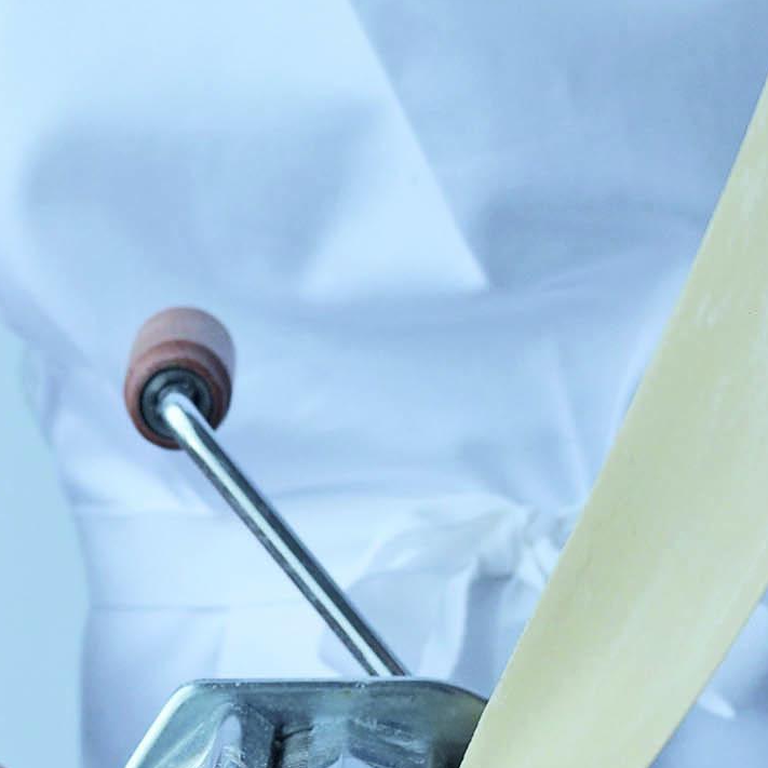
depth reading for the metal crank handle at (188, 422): 90.0 centimeters
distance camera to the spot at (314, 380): 109.7 centimeters
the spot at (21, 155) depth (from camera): 108.2 centimeters
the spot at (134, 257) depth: 109.2 centimeters
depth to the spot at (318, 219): 107.9 centimeters
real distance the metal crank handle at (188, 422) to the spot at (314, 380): 20.1 centimeters
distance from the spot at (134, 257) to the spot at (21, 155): 4.3 centimeters
